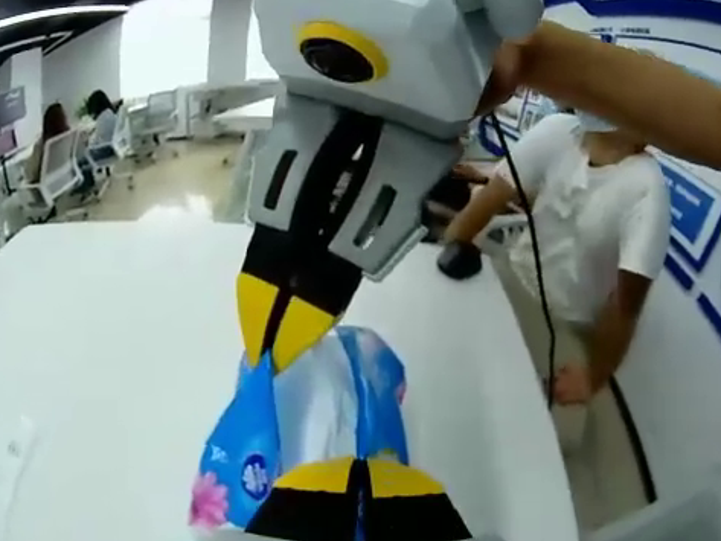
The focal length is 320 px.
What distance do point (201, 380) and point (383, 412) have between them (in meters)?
0.23

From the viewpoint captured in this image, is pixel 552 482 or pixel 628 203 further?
pixel 628 203

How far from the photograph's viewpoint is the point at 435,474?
23.7 centimetres

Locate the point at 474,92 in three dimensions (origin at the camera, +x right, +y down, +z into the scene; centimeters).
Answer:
(3.5, -5.7, 8.5)

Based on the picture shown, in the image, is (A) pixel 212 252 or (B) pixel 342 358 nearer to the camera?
(B) pixel 342 358

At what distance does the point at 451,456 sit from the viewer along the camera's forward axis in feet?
0.83

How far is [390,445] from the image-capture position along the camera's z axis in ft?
0.42

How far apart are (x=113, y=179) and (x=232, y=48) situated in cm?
213.4

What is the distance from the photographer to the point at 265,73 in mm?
3419

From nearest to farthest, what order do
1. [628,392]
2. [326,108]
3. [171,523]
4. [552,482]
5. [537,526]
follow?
[326,108] → [171,523] → [537,526] → [552,482] → [628,392]

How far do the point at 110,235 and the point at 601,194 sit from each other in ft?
3.32

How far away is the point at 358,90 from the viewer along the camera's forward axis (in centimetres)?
9.8

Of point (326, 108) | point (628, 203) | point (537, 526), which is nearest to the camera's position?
point (326, 108)

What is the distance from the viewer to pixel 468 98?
0.09 meters

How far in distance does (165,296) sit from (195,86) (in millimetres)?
4219

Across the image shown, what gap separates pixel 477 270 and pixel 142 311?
0.50 meters

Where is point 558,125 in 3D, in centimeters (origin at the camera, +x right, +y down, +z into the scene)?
(46.7, -36.3, 61.4)

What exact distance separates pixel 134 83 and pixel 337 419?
5.12 meters

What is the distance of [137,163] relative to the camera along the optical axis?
3.18m

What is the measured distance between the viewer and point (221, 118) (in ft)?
5.40

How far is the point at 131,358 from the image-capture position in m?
0.29

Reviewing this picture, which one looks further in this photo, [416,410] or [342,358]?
[416,410]

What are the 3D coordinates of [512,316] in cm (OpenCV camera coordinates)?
(22.2, 6.2, 43.1)
